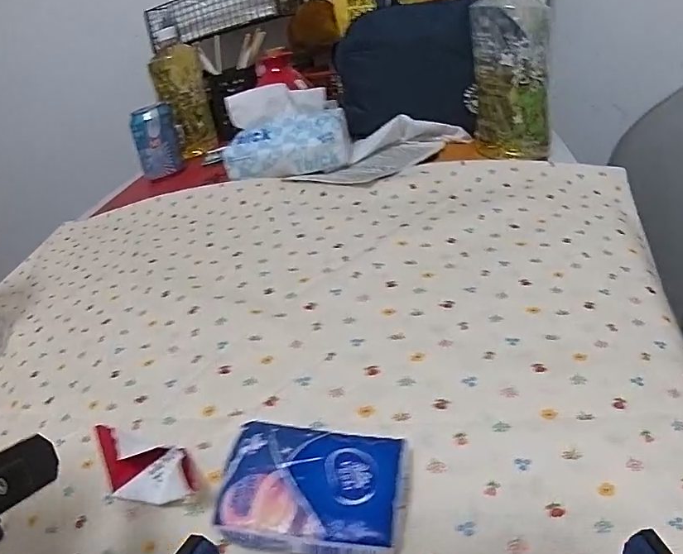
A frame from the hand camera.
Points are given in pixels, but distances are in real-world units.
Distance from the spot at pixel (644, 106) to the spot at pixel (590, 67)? 13.3 centimetres
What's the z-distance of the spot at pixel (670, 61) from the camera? 77.4 centimetres
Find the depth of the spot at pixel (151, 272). 43.7 centimetres
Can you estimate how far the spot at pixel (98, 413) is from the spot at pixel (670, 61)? 104.6 centimetres
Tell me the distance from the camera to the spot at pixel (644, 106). 83.6 centimetres
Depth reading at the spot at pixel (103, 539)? 20.4 centimetres
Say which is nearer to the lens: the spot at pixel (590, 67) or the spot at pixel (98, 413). The spot at pixel (98, 413)
